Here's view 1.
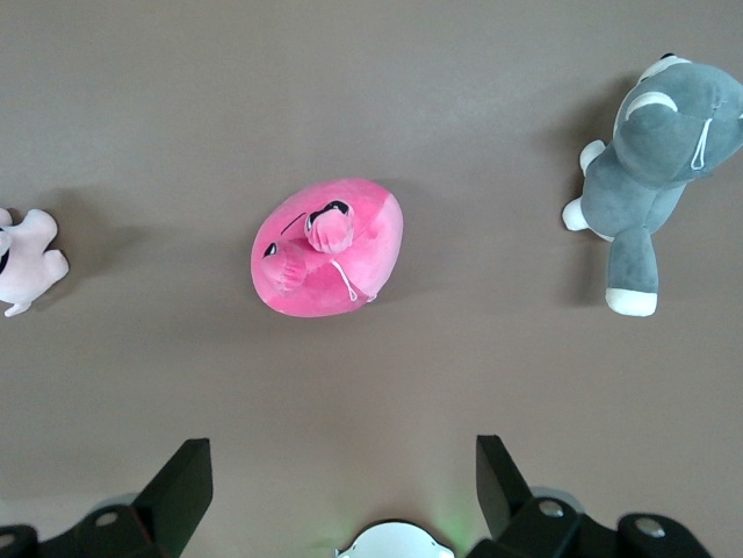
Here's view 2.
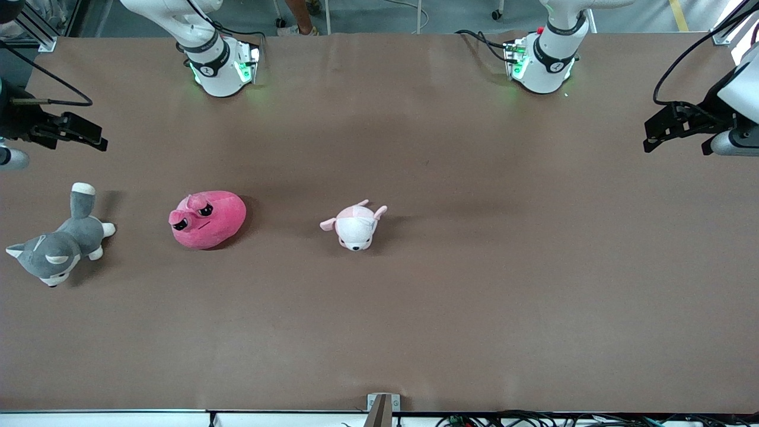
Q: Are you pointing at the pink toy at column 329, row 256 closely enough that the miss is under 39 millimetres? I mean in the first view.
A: no
